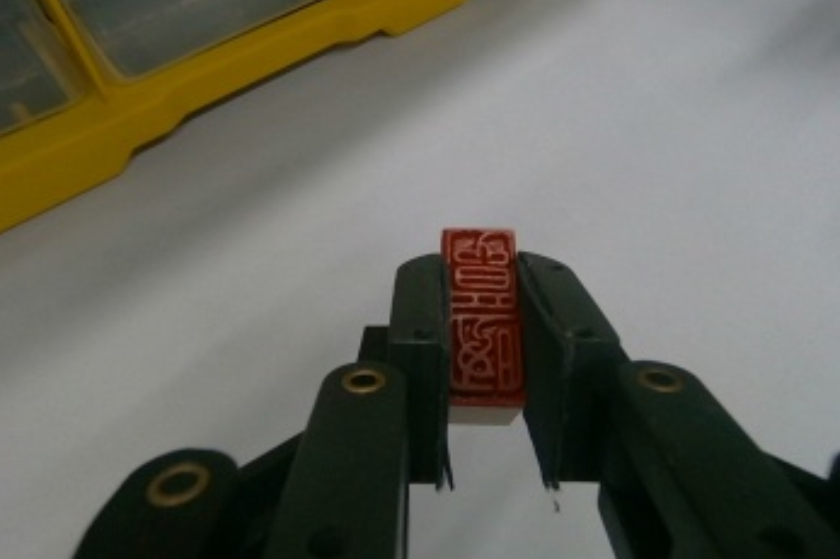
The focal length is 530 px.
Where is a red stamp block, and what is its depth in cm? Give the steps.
Location: (478, 250)
Opposite edges: (477, 231), (489, 422)
Size in pixels = √((489 - 477)² + (422 - 231)²) = 191 px
Actual size ≈ 3.4 cm
Distance = focal length × actual size / size in pixels = 530 × 3.4 / 191 = 9.4 cm
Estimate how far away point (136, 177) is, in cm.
20.2
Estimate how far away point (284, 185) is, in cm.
20.5
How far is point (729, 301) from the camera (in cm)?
19.0
